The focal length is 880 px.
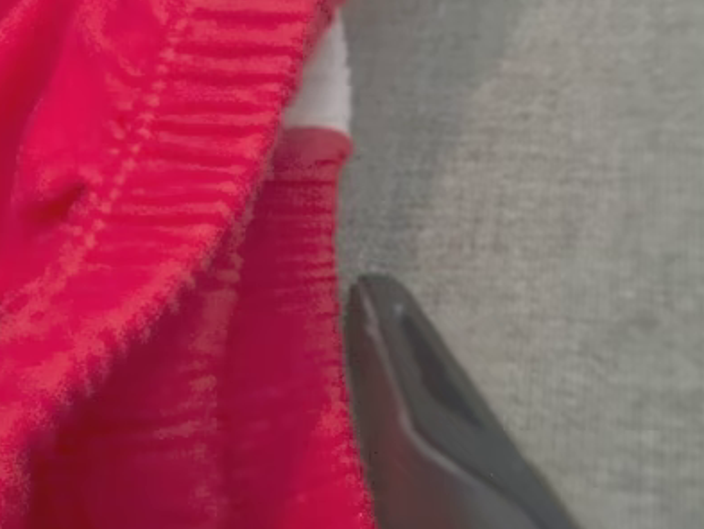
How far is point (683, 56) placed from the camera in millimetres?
112

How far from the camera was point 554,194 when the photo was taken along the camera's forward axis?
106mm

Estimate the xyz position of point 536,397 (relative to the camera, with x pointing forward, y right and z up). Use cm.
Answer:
(9.5, 1.8, -1.3)

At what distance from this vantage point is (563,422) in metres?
0.093

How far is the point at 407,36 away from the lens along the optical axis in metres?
0.122

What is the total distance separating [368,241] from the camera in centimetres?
10.7

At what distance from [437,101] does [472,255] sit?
2.3 cm

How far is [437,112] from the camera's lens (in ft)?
0.375

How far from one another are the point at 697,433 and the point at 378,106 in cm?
5.2

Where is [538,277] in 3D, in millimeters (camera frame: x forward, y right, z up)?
(101, 19, -1)

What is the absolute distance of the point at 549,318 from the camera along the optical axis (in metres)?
0.099

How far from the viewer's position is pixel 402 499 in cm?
8.4

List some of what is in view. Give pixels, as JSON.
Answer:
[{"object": "waistband", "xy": [162, 194]}]
